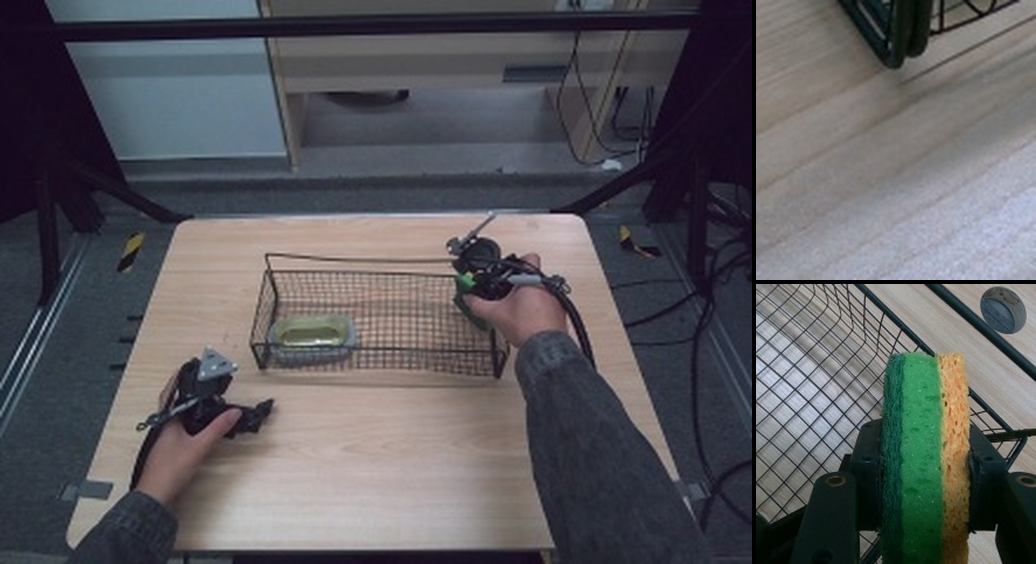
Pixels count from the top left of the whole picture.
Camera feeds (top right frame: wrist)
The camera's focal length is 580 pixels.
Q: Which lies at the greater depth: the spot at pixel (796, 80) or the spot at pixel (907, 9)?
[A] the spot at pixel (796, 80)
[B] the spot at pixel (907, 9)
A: A
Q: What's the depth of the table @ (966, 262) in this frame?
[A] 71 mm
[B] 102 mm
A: B
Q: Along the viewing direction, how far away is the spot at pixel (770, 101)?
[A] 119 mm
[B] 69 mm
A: A
